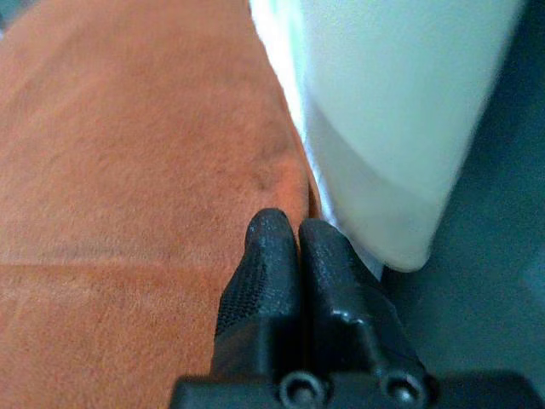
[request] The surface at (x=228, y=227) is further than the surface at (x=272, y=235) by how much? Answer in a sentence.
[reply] Depth difference is 1.6 in.
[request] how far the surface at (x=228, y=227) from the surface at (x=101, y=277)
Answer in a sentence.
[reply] That's roughly 1.8 in.
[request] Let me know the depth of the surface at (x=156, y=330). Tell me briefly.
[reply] About 4.0 in from the camera.
